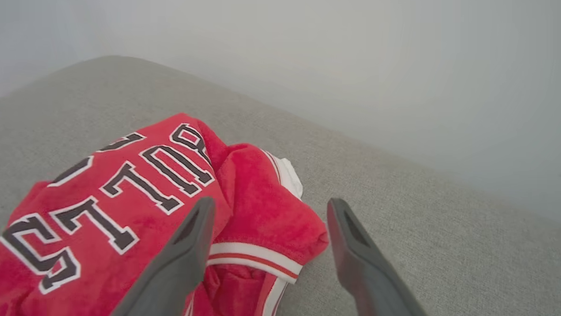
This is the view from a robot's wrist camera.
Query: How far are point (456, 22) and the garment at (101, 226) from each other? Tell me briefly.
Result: Measured in 3D, the distance from point (456, 22) to the garment at (101, 226) is 19.2 in.
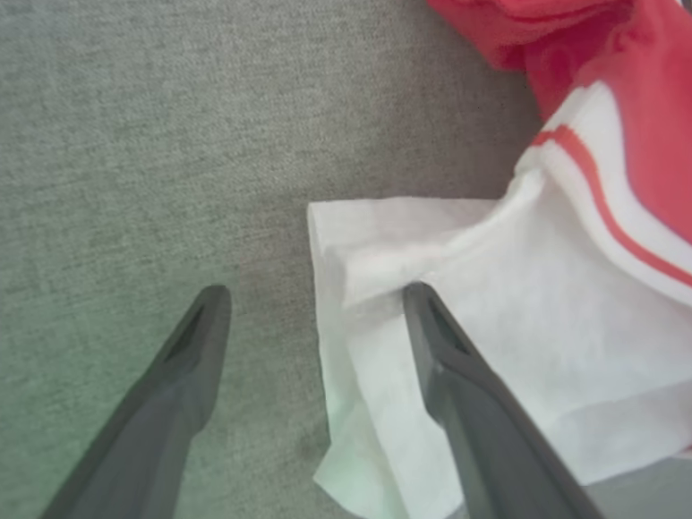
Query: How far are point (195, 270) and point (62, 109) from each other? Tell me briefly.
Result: Measured in 3D, the distance from point (195, 270) to point (62, 109) is 2.0 in.
